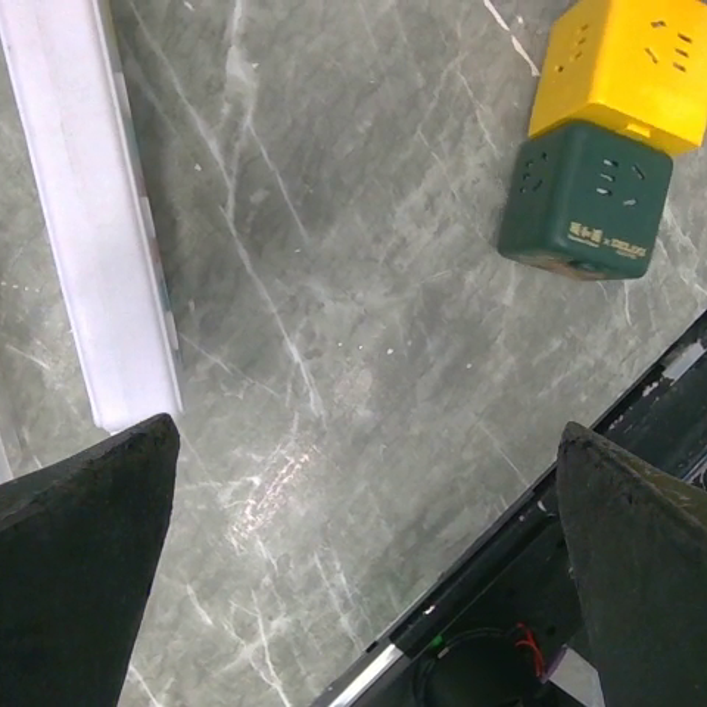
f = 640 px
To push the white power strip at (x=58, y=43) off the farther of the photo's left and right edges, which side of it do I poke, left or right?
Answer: Left
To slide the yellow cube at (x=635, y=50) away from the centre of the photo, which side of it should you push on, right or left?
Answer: Left
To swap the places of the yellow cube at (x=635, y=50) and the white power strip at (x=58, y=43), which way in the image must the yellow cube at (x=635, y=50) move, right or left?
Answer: Left
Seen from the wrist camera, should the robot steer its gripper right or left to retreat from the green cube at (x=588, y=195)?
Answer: Left
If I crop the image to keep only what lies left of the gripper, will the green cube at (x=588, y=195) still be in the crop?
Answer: No
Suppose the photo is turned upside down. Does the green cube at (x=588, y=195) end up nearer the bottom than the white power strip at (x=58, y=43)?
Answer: No
